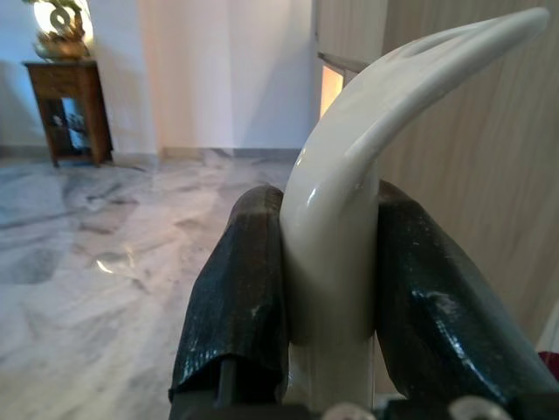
Now find how far the spot at <199, 283> is from the dustpan handle at pixel <349, 200>. (Unit: millimeters) Leave out the unit. 30
Now find how far the spot at <443, 87> is from the spot at <475, 160>. (Unit: millimeters) Leave out the unit. 625
Now find how far the spot at <350, 289> is from the spot at <485, 110>. (Unit: millimeters) Leave out the unit. 615
